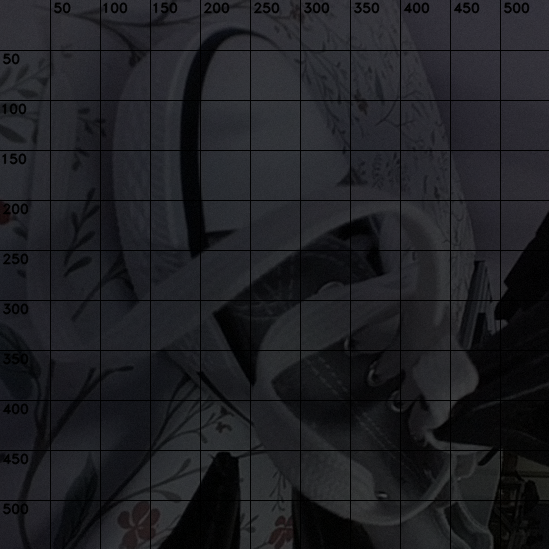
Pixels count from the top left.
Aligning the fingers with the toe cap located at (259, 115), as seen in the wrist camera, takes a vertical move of 0.082 m up.
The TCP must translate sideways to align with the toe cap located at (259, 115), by 0.002 m to the left.
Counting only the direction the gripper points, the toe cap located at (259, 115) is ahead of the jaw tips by 0.035 m.
